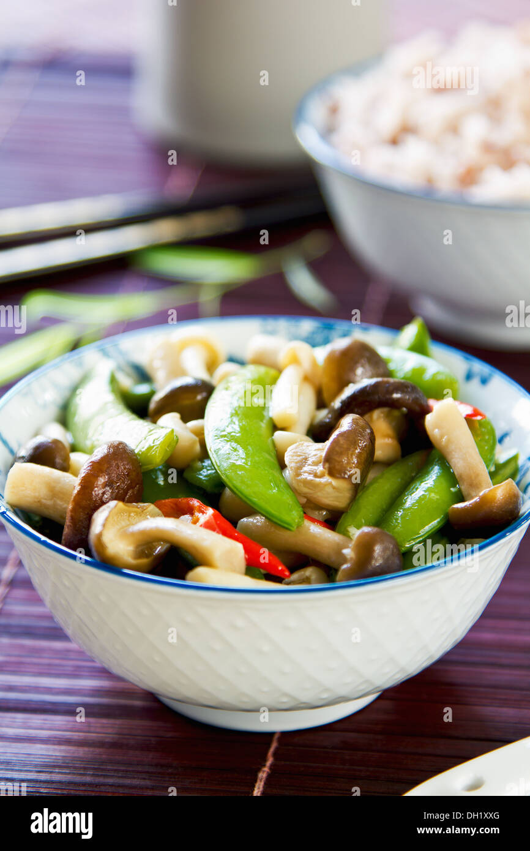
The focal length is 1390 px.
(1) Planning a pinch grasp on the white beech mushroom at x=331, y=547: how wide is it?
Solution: 11 mm
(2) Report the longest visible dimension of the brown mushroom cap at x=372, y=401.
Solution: 28 mm
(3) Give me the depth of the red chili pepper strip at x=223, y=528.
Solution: 324 mm
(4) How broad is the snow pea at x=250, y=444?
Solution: 16 mm
